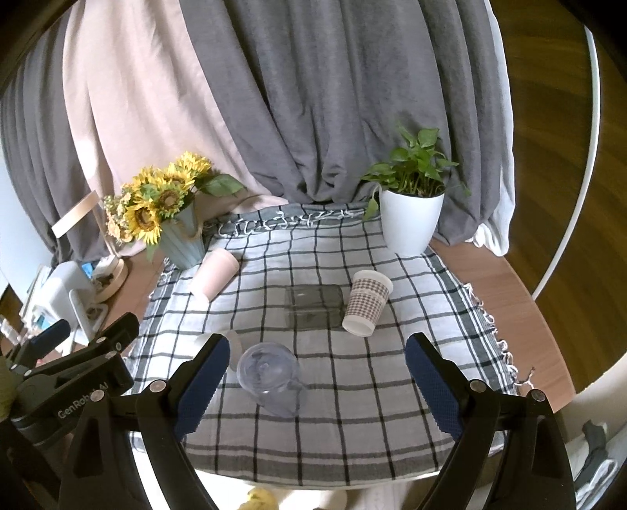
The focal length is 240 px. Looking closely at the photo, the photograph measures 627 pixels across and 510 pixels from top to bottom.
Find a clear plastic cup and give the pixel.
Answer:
[272,379]

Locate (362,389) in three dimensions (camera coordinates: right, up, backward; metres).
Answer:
(0.066, -0.176, -0.316)

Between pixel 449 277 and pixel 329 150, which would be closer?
pixel 449 277

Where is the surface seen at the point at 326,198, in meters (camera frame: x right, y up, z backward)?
(0.028, 0.195, -0.649)

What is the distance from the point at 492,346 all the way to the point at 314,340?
12.43 inches

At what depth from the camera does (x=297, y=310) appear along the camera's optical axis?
43.9 cm

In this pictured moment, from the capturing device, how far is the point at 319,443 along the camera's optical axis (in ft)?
0.855

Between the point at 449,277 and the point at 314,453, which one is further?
the point at 449,277

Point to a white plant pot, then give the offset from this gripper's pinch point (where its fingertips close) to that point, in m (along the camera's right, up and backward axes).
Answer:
(410, 220), offset (0.184, 0.132, -0.317)

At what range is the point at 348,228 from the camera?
620 mm

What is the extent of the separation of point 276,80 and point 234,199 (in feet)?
1.174

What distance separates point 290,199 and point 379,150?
28.2 centimetres

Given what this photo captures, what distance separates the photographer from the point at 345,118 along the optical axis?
1.434 ft

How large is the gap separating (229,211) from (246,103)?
12.84 inches

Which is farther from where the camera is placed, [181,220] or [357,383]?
[181,220]

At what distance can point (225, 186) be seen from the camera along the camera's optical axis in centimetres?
52.8

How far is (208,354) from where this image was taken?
0.089 m

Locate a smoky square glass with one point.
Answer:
(314, 306)

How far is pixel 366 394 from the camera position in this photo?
0.309 meters

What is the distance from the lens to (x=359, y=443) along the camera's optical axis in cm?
25.5

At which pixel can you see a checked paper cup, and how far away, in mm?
(366, 302), 367 mm
